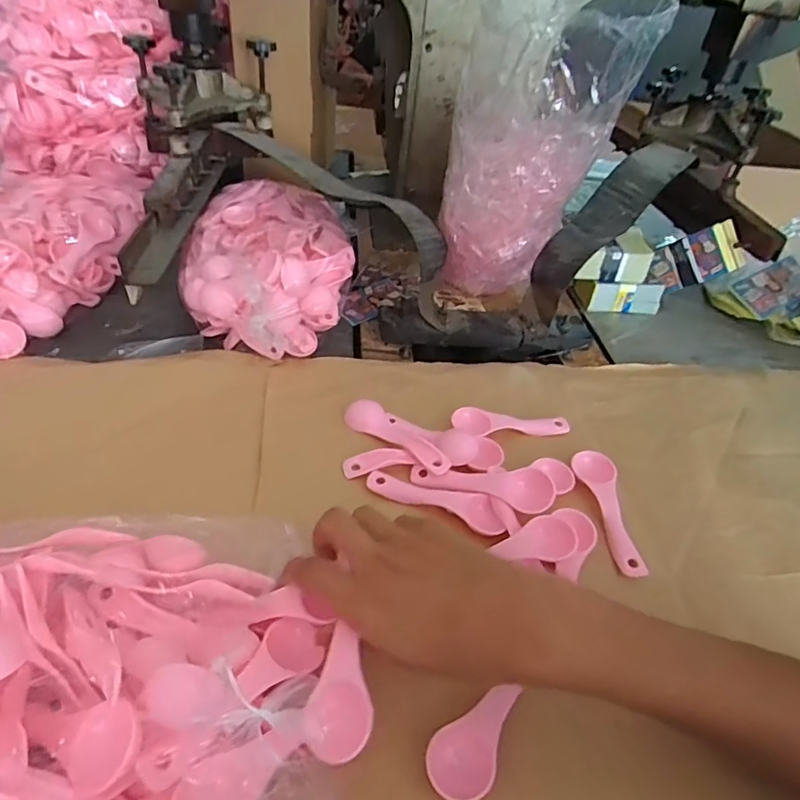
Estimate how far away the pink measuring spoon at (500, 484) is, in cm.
41.3
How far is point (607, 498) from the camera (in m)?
0.41
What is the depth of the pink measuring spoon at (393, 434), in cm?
45.3
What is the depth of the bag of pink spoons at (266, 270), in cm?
59.5
